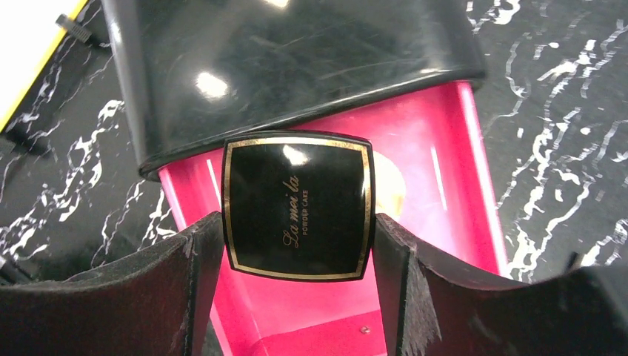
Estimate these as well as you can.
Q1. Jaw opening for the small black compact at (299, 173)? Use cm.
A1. 6.4 centimeters

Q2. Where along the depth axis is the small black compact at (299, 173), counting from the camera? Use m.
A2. 0.131 meters

